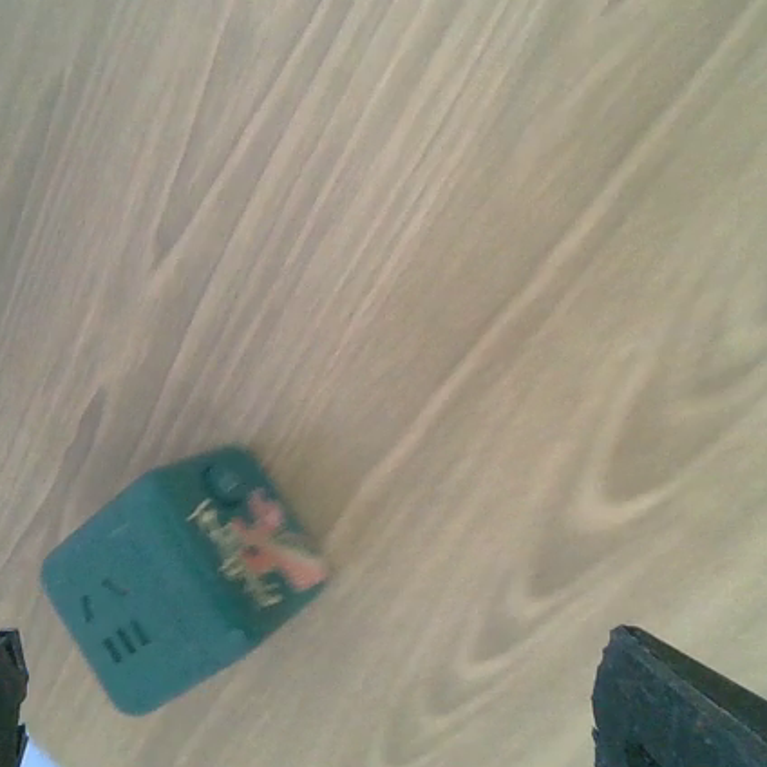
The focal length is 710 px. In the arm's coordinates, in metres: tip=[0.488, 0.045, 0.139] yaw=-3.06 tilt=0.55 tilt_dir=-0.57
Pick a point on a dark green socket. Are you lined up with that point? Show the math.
Dark green socket: at (198, 563)
Going straight down, the gripper lands at: (496, 488)
Offset right in the image ≈ -0.066 m
Offset up in the image ≈ -0.014 m
Image right, in the arm's axes = (cos(yaw), sin(yaw)) = (cos(-3.06), sin(-3.06)) = (-0.997, -0.082)
Image up, in the arm's axes = (-sin(yaw), cos(yaw)) = (0.082, -0.997)
Move = offset right * image right + offset up * image up = -0.066 * (-0.997, -0.082) + (-0.014) * (0.082, -0.997) = (0.065, 0.019) m
Target = tip + move = (0.488, 0.045) + (0.065, 0.019) = (0.553, 0.064) m
Length of the move = sqrt(0.065^2 + 0.019^2) = 0.068 m
Lined up (within 0.02 m)? 0.068 >= 0.02, so no
